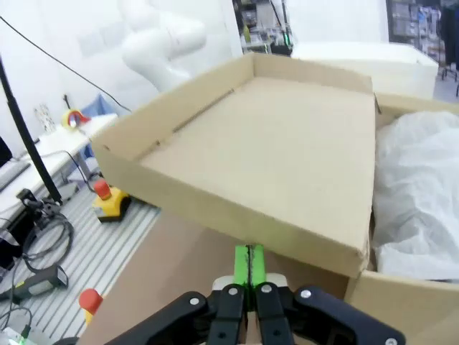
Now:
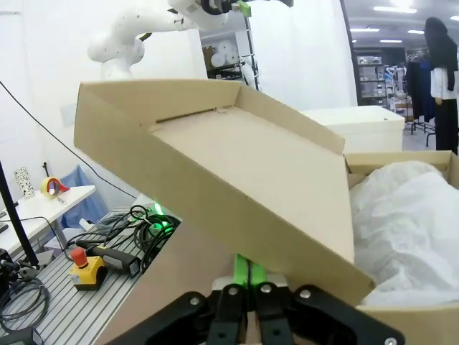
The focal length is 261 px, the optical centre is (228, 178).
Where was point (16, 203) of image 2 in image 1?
[36, 140]
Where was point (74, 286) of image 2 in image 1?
[98, 218]
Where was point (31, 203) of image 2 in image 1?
[52, 138]
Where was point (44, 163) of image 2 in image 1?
[65, 96]
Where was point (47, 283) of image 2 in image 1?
[71, 217]
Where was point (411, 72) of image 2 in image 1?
[446, 19]
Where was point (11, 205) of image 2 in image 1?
[30, 144]
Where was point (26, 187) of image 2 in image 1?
[46, 123]
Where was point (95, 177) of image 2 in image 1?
[117, 106]
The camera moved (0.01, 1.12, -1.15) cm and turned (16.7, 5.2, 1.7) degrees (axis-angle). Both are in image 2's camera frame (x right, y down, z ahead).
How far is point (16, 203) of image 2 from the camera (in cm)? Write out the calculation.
Same point in image 1: (36, 140)
Lens distortion: too large to triangulate
Depth ≈ 92.7 cm
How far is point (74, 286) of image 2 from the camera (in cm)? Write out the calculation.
Same point in image 1: (98, 218)
Lens distortion: too large to triangulate
Depth ≈ 56.8 cm
